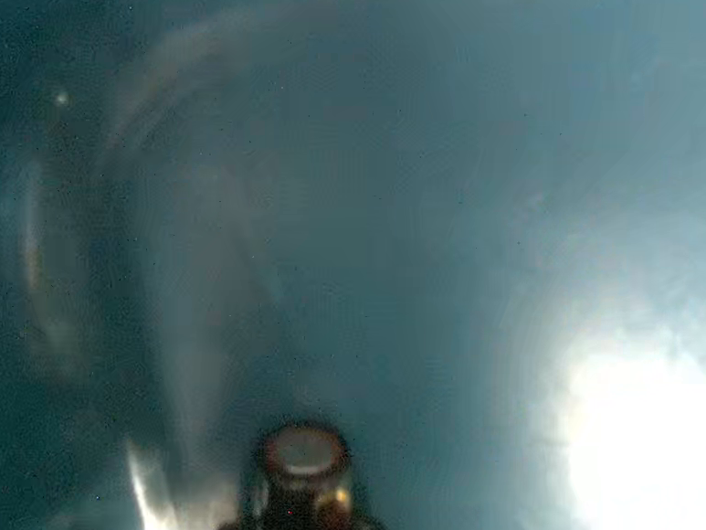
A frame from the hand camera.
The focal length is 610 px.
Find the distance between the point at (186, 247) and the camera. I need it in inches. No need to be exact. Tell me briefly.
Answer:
The depth of the point at (186, 247) is 3 inches.
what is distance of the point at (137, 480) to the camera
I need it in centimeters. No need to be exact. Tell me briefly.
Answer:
The camera is separated from the point at (137, 480) by 10 centimeters.
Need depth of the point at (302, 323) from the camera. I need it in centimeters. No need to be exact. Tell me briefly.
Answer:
Relative to the camera, the point at (302, 323) sits at a depth of 9 centimeters.
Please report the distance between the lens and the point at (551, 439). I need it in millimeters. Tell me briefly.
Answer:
Along the camera's viewing axis, the point at (551, 439) is 89 millimeters out.
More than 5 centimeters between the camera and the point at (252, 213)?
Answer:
Yes
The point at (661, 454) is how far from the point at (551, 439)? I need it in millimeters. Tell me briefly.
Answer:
Measured in 3D, the distance from the point at (551, 439) to the point at (661, 454) is 14 millimeters.
